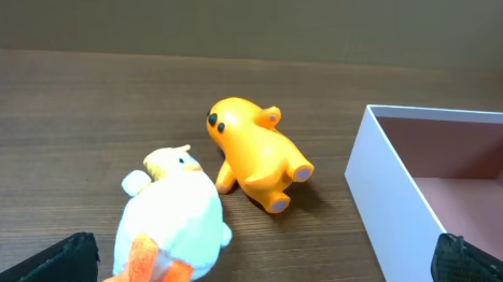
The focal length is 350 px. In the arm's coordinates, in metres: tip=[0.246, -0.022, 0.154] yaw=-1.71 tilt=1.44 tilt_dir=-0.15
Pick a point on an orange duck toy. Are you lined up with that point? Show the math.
Orange duck toy: pixel (256, 152)
Going straight down, the gripper lands: below the picture
Gap right in the picture ≈ 0.005 m
Gap up in the picture ≈ 0.190 m
Picture right, in the arm's axes = (cos(yaw), sin(yaw)) = (cos(-1.71), sin(-1.71)) = (-0.139, -0.990)
Picture up, in the arm's axes = (-sin(yaw), cos(yaw)) = (0.990, -0.139)
Move = gap right × picture right + gap up × picture up = 0.005 × (-0.139, -0.990) + 0.190 × (0.990, -0.139) = (0.187, -0.031) m
New position = tip + move = (0.246, -0.022) + (0.187, -0.031) = (0.433, -0.053) m
Length of the move = √(0.187² + (-0.031)²) = 0.190 m
Lined up (within 0.02 m)? 0.190 ≥ 0.02, so no
